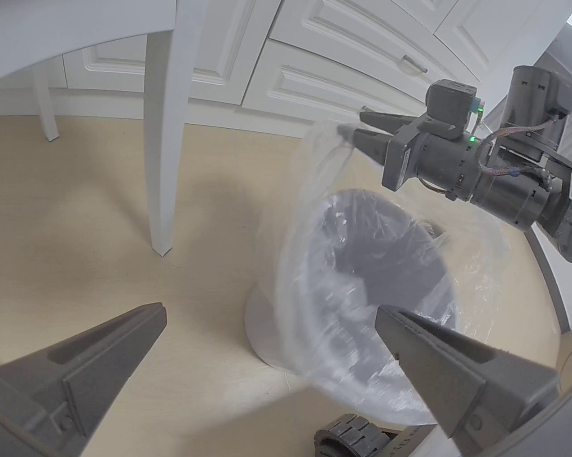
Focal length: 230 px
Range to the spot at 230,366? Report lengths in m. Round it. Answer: About 0.33 m from the camera.
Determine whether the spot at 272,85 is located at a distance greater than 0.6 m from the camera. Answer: no
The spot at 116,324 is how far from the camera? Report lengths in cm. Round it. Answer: Maybe 7 cm.
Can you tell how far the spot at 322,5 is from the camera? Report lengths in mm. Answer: 319 mm or so.
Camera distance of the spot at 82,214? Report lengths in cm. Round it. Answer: Maybe 32 cm.
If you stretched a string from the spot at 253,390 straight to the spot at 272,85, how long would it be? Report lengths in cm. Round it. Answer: I'd say 60 cm.
